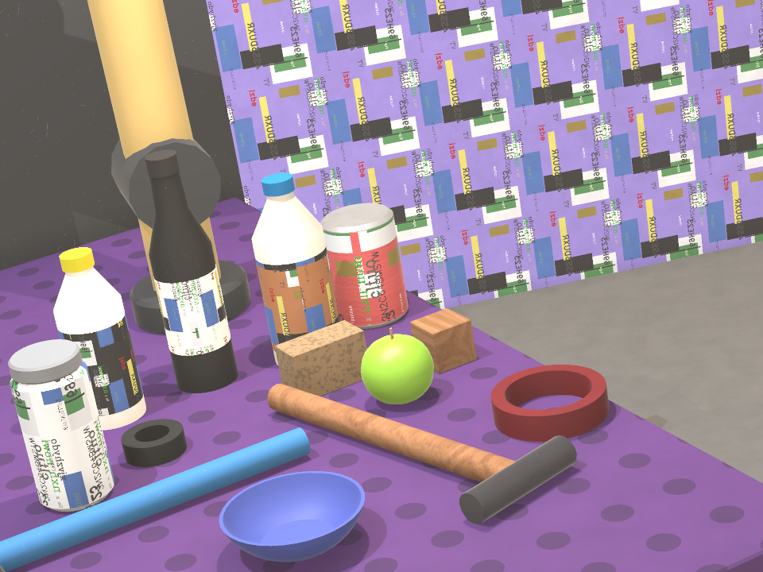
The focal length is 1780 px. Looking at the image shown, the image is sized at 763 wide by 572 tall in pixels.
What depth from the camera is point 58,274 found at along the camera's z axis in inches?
81.79

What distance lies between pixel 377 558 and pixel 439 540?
0.165ft

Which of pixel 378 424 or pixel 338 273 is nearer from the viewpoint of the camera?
pixel 378 424

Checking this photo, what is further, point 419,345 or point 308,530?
point 419,345

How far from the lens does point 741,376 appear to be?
12.067ft

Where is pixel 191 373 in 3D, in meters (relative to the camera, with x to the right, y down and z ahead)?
(-0.181, 0.084, 1.696)

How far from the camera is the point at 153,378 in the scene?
1.752 metres

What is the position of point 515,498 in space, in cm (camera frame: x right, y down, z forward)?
(10.5, 16.7, 140.1)

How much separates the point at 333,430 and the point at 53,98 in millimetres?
719

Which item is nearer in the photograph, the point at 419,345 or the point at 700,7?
the point at 419,345

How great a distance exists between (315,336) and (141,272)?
0.441 metres

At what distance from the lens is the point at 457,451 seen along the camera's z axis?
4.776ft

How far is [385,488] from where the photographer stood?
146.6cm

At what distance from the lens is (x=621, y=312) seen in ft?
13.376

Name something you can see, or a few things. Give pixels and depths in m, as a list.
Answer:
- box (323,359): 1.643 m

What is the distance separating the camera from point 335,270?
176.9cm

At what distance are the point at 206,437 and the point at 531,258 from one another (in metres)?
2.702

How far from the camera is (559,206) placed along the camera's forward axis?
4.221 meters
